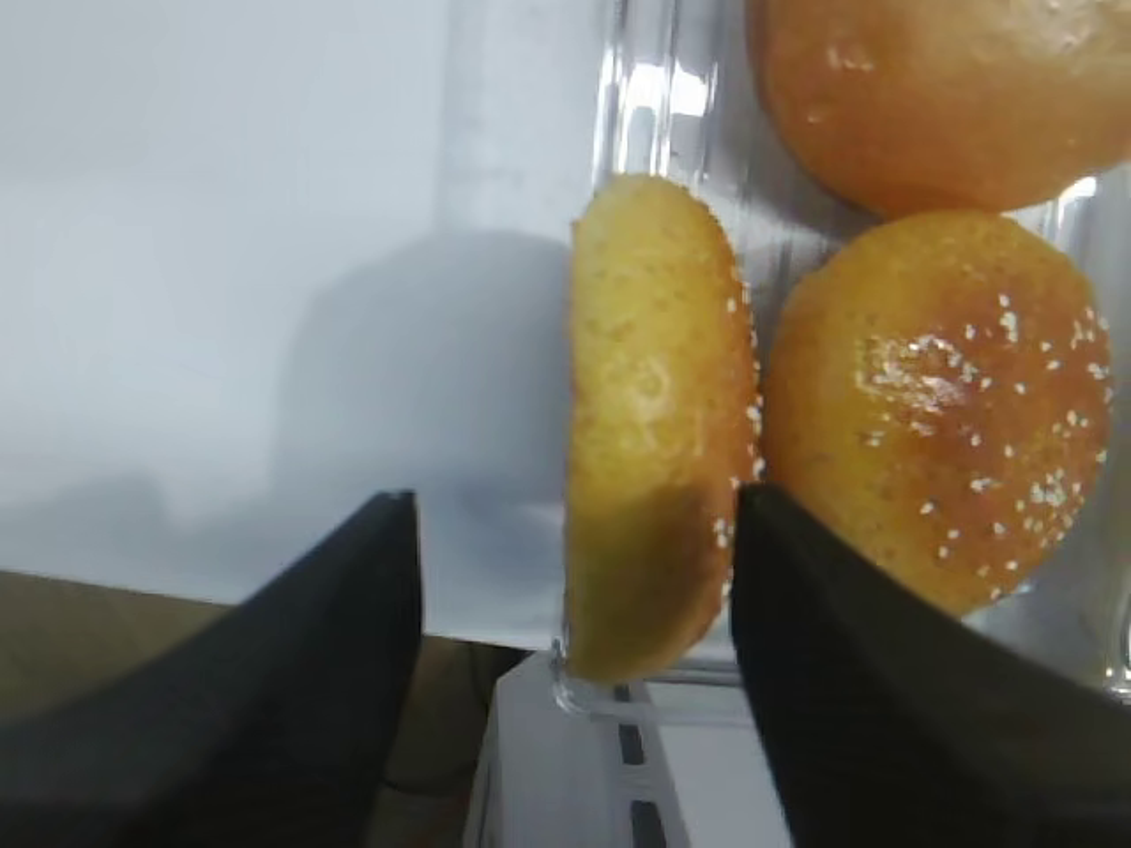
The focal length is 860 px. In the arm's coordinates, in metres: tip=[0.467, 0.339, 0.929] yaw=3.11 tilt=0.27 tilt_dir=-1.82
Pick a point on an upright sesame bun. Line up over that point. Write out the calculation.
Upright sesame bun: at (658, 426)
Spot straight below the gripper: (571, 567)
Gap right in the image ≈ 0.013 m
Gap up in the image ≈ 0.021 m
Image right, in the arm's axes = (cos(yaw), sin(yaw)) = (cos(3.11), sin(3.11)) = (-1.000, 0.032)
Image up, in the arm's axes = (-sin(yaw), cos(yaw)) = (-0.032, -1.000)
Move = gap right * image right + gap up * image up = 0.013 * (-1.000, 0.032) + 0.021 * (-0.032, -1.000) = (-0.014, -0.021) m
Goal = tip + move = (0.467, 0.339) + (-0.014, -0.021) = (0.453, 0.318) m
Length of the move = sqrt((-0.014)^2 + (-0.021)^2) = 0.025 m
Lined up to begin with (within 0.02 m)? 0.025 >= 0.02, so no
